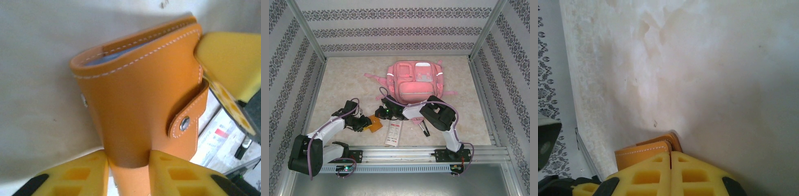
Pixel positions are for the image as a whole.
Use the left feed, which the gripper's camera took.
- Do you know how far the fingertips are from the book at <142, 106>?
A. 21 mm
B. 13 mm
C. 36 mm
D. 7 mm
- C. 36 mm
